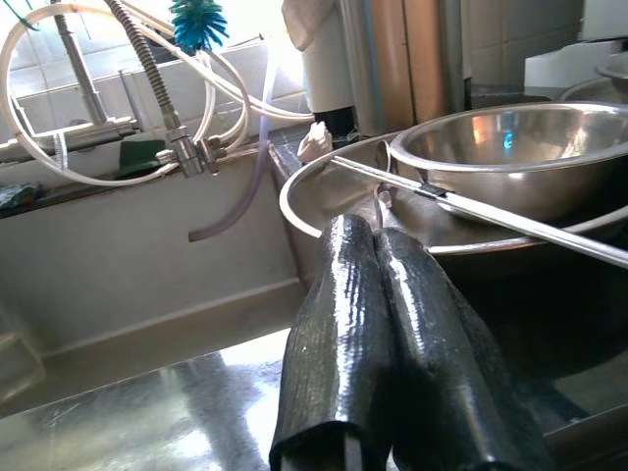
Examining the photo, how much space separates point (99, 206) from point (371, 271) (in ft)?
1.832

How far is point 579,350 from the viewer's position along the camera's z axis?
12.5 cm

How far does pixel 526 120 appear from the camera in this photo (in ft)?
0.771

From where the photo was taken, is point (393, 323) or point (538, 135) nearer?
point (393, 323)

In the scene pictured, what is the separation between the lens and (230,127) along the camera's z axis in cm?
55.4

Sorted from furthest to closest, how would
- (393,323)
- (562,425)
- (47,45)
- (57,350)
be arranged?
(57,350)
(47,45)
(562,425)
(393,323)

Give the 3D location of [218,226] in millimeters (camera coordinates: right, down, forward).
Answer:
(-144, -4, 581)

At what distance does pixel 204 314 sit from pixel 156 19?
0.411 meters

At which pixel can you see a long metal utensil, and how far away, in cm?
[472,205], 16.4 cm

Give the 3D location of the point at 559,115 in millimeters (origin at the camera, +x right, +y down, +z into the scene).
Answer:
(138, -64, 222)

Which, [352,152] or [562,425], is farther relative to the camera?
[352,152]

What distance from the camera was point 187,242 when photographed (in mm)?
584

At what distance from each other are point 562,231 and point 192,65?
0.464 metres

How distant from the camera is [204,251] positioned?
1.952ft

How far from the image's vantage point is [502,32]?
0.626 m

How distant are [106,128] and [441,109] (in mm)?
419

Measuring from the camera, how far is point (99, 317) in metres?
0.601

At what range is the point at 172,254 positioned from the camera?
1.926ft
